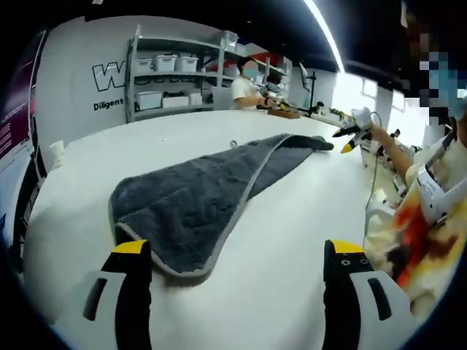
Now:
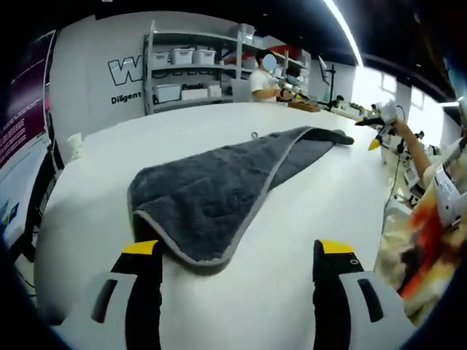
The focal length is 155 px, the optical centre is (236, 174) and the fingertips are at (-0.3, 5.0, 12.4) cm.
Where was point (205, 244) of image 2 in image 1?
[186, 255]
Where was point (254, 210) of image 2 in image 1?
[233, 220]
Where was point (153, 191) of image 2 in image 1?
[133, 202]
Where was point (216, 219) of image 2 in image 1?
[195, 230]
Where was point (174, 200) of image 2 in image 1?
[154, 212]
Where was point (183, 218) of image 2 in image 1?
[163, 229]
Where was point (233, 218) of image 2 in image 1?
[212, 228]
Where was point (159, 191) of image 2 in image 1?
[139, 203]
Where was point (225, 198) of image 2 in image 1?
[203, 208]
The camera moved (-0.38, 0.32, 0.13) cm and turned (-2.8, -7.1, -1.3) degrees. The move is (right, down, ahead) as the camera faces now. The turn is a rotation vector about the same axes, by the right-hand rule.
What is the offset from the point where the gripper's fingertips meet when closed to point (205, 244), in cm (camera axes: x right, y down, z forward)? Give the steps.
Match in image 1: (186, 255)
Lens distortion: too large to triangulate
Estimated depth: about 15.1 cm
Right of the camera: about -3.3 cm
Down from the camera: about 7.4 cm
Offset = (right, down, depth) - fingertips = (-3.3, 7.4, 15.1) - (-0.3, 5.0, 12.4) = (-3.0, 2.4, 2.7) cm
Would closing now pinch that exact spot? no
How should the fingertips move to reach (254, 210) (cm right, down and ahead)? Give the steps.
Match in image 1: (233, 220)
Lens distortion: small
Without the rotation = (233, 220) rotated by (2.8, 7.1, 1.3) degrees = (251, 212)
Parallax in x = 251 - 254 = -3 px, too small to triangulate
Estimated depth: about 20.2 cm
Right of the camera = (x - centre x) * depth / focal length = (254 - 236) * 20.2 / 155 = 2.3 cm
Down from the camera = (y - centre y) * depth / focal length = (210 - 174) * 20.2 / 155 = 4.7 cm
Offset = (right, down, depth) - fingertips = (2.3, 4.7, 20.2) - (-0.3, 5.0, 12.4) = (2.6, -0.3, 7.8) cm
Would closing now pinch that exact spot? no
